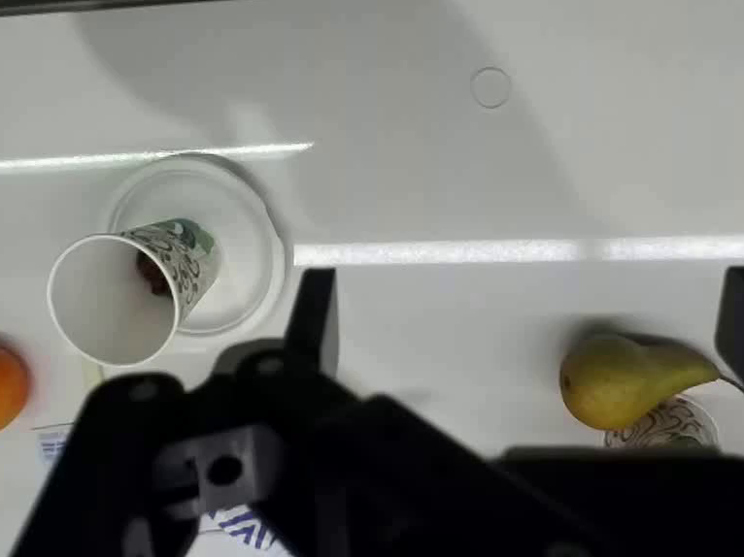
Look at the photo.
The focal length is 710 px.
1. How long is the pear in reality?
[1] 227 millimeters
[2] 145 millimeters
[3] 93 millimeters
[3]
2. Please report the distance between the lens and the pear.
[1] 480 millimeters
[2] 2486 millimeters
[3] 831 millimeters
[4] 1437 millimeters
[1]
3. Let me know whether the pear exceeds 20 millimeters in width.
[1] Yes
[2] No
[1]
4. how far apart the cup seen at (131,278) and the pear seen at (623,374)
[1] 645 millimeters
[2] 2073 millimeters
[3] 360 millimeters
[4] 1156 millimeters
[3]
